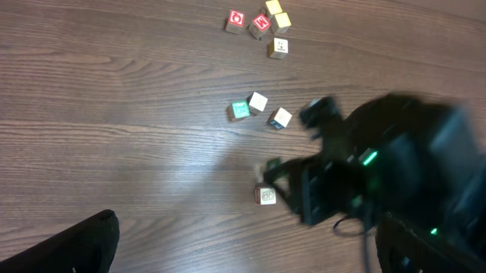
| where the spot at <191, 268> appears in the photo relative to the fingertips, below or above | below |
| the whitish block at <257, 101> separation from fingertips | 15.5 in |
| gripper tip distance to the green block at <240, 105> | 14.9 in |
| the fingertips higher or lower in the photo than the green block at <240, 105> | lower |
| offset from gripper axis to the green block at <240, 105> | left by 0.3 in; down by 3.1 in |
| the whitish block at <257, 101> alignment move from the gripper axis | right by 1.0 in; down by 2.9 in |
